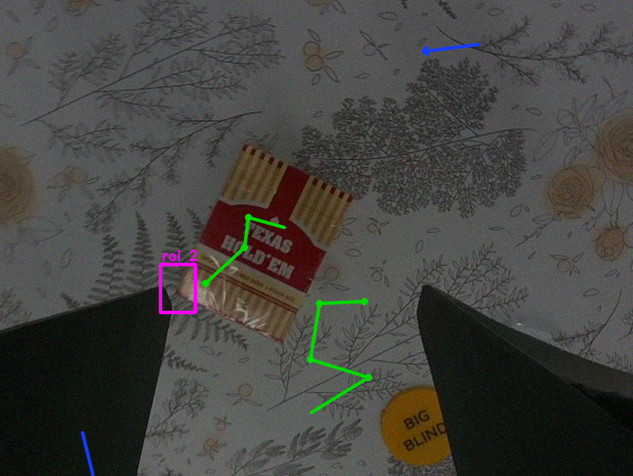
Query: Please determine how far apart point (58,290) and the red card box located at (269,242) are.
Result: approx. 13.3cm
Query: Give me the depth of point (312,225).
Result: approx. 23.8cm
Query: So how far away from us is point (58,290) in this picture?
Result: approx. 25.7cm
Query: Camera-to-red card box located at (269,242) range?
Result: approx. 23.8cm
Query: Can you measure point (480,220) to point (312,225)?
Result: approx. 10.1cm
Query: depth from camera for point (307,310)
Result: approx. 26.3cm
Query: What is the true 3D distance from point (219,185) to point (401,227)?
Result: approx. 10.8cm
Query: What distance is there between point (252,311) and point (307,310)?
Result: approx. 3.7cm
